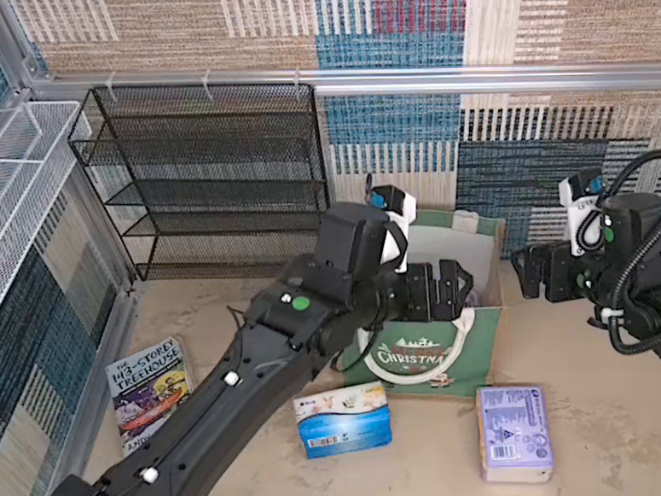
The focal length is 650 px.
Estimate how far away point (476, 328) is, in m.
0.87
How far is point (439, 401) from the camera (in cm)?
104.0
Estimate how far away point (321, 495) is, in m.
0.95
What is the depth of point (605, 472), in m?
0.96
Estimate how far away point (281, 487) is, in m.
0.95
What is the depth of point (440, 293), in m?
0.70
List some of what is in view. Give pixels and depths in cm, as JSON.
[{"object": "blue wave tissue pack", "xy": [348, 419], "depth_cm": 92.2}, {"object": "black wire mesh shelf", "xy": [182, 172], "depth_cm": 111.0}]
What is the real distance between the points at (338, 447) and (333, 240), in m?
0.44
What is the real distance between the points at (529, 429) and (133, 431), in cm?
60.0
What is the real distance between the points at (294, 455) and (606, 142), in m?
0.72
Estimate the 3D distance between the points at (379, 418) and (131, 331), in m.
0.53
